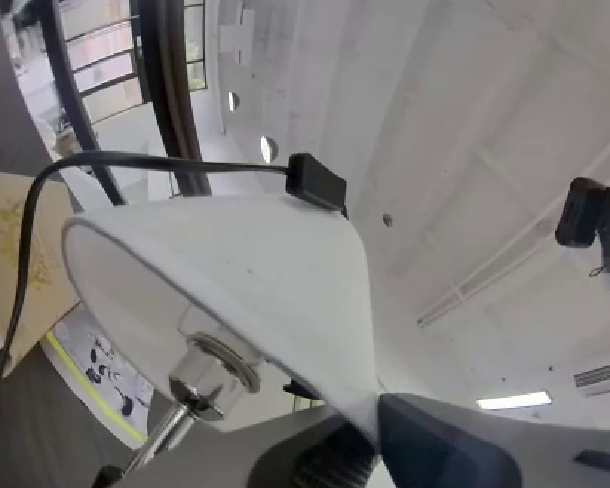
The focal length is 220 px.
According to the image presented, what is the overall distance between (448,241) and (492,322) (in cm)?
129.9

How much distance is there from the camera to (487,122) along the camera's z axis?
1815mm

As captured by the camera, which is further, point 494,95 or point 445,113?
point 445,113

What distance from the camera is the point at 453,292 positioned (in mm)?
2701

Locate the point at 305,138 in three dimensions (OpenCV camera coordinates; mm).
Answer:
(-67, -2416, 5114)

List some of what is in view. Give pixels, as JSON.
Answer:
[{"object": "shade", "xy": [236, 279]}]

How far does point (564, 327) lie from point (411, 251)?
2438mm

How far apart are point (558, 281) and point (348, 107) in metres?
4.05

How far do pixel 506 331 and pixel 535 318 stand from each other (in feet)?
1.56

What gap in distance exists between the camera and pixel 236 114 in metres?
6.29

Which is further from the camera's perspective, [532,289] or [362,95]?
[362,95]

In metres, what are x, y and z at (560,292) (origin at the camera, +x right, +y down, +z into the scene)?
(2.561, 0.389, 1.315)

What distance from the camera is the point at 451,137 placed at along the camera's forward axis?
228.1cm

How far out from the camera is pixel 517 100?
1.44m

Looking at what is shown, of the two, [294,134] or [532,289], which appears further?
[294,134]

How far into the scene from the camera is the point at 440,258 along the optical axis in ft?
9.43

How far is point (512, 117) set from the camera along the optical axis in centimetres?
154.0

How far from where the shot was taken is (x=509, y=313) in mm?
1911
